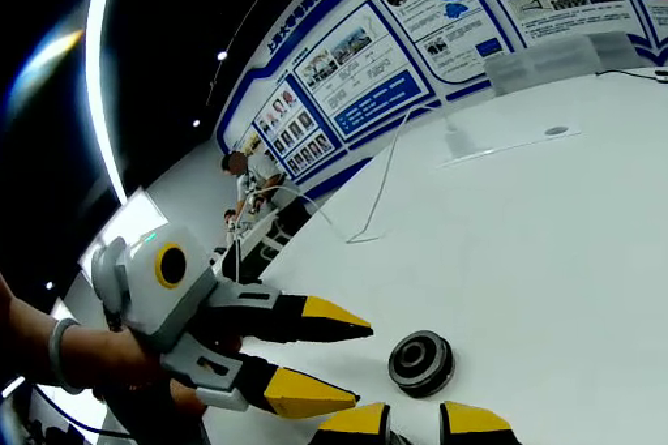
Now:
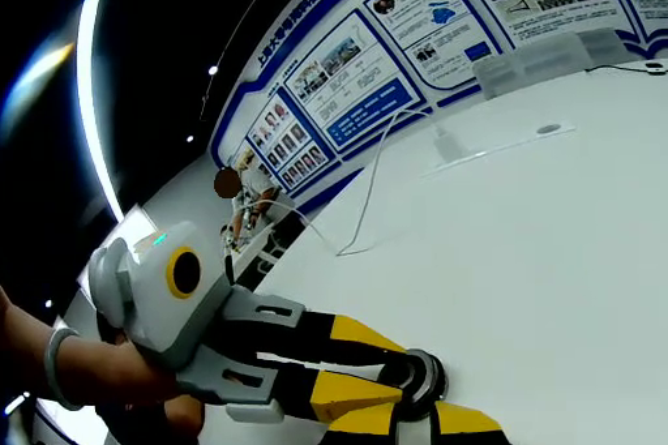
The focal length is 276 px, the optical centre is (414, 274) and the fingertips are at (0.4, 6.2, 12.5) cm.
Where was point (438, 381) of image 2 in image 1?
[446, 361]
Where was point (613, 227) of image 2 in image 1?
[613, 227]
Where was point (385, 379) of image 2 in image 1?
[397, 357]
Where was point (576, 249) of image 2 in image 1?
[577, 246]
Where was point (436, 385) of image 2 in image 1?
[444, 364]
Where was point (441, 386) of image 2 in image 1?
[449, 365]
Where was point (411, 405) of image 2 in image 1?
[419, 382]
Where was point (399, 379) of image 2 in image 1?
[411, 357]
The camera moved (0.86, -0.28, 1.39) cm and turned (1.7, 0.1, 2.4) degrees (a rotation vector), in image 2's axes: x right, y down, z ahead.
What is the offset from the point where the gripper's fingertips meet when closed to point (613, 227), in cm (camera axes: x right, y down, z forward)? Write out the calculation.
Match in image 1: (613, 227)
Lens distortion: too large to triangulate
Depth by eye ~ 16.2 cm
Right of the camera ~ 14.6 cm
Down from the camera ~ -3.4 cm
Offset = (right, down, depth) - fingertips = (14.6, -3.4, 16.2) - (0.4, 6.2, 12.5) = (14.2, -9.6, 3.7) cm
Between the fingers? no
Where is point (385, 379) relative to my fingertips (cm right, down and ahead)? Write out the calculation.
Match in image 1: (397, 357)
Lens distortion: too large to triangulate
Depth by eye ~ 15.5 cm
Right of the camera ~ -1.7 cm
Down from the camera ~ 6.2 cm
Offset = (right, down, depth) - fingertips = (-1.7, 6.2, 15.5) - (0.4, 6.2, 12.5) = (-2.1, 0.0, 3.0) cm
Between the fingers? no
